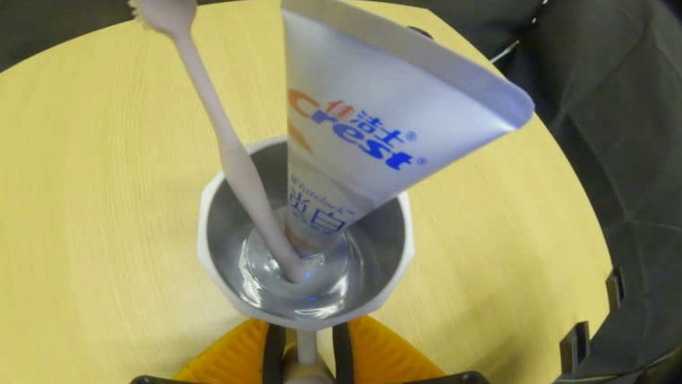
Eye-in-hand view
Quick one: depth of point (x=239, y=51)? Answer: The camera is 28.4 cm from point (x=239, y=51).
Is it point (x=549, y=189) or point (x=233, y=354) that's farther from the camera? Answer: I'd go with point (x=549, y=189).
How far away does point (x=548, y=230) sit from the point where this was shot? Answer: I'd estimate 30.0 cm.
